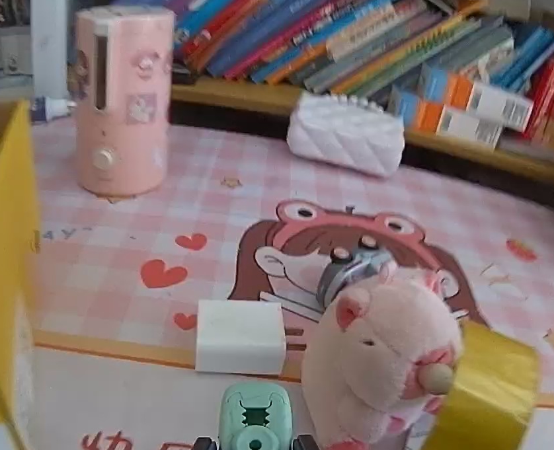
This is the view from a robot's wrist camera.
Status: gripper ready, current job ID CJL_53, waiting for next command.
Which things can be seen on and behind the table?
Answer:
There is a pink cylindrical device, a white quilted-looking item, a white plug adapter, a plush toy, a roll of yellow tape, a shiny rounded object, and a row of books with some small boxes.
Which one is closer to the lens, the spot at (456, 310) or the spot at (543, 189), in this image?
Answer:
The spot at (456, 310).
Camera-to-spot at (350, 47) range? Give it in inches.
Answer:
Approximately 24.2 inches.
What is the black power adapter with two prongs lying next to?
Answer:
The power adapter is white, not black, and it lies next to a plush toy.
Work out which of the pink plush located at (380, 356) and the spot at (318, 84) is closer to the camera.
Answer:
The pink plush located at (380, 356).
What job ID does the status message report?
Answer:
The status message reports job ID CJL_53.
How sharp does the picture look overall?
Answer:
Slightly soft and blurry
